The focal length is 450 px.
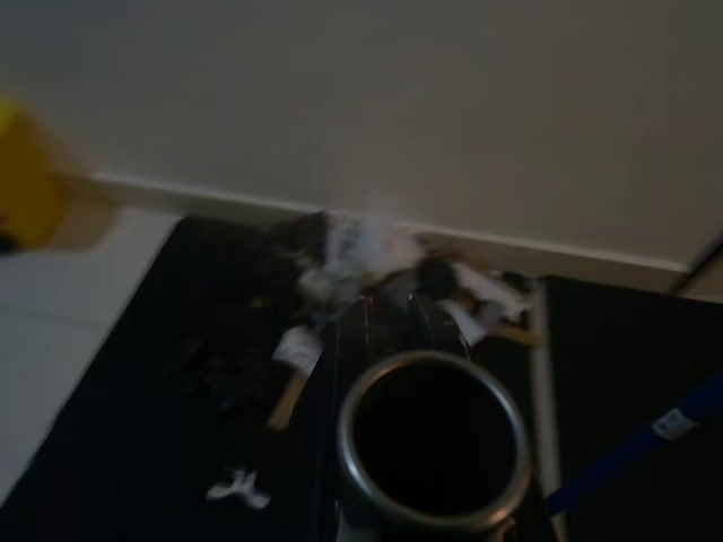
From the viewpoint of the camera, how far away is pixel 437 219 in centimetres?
92.9

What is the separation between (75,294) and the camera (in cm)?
93.4

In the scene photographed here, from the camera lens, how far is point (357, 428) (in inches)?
3.07

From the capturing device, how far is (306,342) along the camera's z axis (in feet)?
2.74

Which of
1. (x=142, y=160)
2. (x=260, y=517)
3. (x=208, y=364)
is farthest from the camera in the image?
(x=142, y=160)

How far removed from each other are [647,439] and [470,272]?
60.1cm

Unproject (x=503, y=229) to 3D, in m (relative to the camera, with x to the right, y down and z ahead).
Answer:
(0.284, -0.090, 0.913)

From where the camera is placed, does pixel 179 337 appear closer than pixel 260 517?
No

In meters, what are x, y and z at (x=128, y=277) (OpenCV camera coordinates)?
(-0.502, 0.006, 0.959)

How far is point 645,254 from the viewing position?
2.917ft

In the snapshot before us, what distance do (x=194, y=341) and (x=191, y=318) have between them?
0.08m

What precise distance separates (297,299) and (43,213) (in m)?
0.62

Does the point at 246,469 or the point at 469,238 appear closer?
the point at 246,469

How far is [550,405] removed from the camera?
0.79 meters

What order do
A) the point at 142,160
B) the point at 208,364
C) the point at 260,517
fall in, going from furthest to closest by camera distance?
the point at 142,160 > the point at 208,364 > the point at 260,517

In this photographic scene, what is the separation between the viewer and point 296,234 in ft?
3.14

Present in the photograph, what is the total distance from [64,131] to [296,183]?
0.50 m

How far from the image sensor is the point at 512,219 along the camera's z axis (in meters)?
0.89

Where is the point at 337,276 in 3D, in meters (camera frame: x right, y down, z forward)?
(-0.051, 0.004, 0.908)

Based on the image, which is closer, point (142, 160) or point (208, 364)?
point (208, 364)

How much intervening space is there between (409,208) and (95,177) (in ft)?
2.35

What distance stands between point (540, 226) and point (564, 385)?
0.31 meters

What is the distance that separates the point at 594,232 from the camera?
872 millimetres
